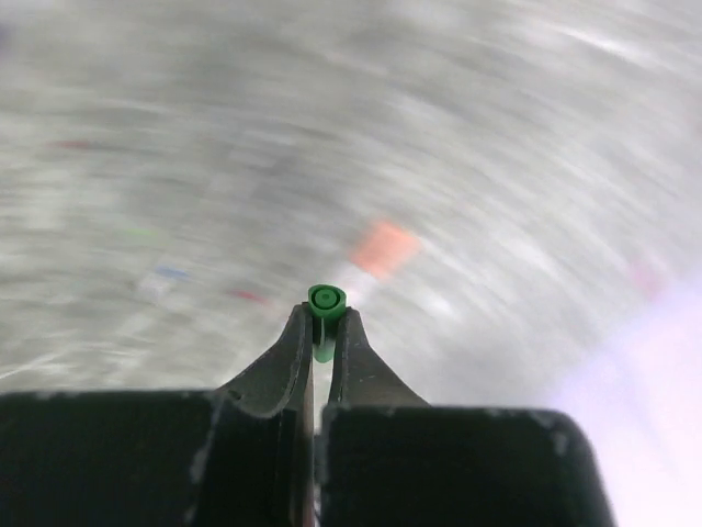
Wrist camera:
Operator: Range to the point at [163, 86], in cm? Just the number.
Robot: 14.5
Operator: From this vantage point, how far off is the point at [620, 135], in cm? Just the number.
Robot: 26.4
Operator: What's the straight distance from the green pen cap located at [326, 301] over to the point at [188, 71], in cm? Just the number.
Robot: 9.1
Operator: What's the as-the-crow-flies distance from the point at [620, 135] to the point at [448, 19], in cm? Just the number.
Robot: 16.2
